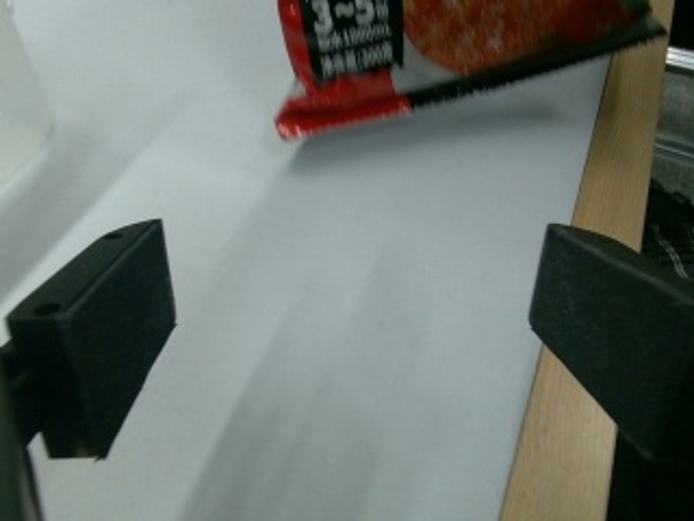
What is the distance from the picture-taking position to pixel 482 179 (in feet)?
0.66

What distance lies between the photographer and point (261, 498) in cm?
12.5

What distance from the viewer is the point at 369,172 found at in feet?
0.65

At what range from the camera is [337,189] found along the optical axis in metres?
0.19

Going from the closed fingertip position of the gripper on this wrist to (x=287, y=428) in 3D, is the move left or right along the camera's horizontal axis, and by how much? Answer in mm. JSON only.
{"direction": "left", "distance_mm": 21}

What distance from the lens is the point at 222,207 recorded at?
180 mm

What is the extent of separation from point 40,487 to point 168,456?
0.03 metres

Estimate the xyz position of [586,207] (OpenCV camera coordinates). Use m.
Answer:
(0.097, -0.022, 0.196)

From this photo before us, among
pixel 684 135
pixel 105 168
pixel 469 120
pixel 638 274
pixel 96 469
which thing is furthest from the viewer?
pixel 684 135

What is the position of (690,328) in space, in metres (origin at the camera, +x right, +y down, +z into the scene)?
(0.051, 0.010, 0.073)

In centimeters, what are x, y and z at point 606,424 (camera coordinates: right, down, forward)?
(7.8, 4.9, 14.5)

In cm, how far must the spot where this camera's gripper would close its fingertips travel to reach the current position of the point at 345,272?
5.5

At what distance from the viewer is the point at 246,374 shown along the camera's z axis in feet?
0.47

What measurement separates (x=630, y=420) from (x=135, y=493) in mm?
118

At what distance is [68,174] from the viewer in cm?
18.2

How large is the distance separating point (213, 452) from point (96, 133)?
0.474ft

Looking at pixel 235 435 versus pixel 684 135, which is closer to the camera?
pixel 235 435

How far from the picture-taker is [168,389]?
139mm

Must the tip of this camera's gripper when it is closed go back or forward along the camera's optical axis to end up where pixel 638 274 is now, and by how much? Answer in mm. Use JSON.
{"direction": "back", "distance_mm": 31}

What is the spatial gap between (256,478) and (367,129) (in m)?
0.15

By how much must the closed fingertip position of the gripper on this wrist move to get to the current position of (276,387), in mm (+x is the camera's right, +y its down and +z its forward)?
(-25, 31, 29)

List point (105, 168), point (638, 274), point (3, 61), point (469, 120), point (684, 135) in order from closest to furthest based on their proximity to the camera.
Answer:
point (638, 274) → point (3, 61) → point (105, 168) → point (469, 120) → point (684, 135)

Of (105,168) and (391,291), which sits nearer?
(391,291)

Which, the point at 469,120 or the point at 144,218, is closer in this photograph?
the point at 144,218

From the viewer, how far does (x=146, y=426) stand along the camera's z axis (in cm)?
13.2

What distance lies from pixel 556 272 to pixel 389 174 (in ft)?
0.34

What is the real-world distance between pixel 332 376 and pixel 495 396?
0.165ft
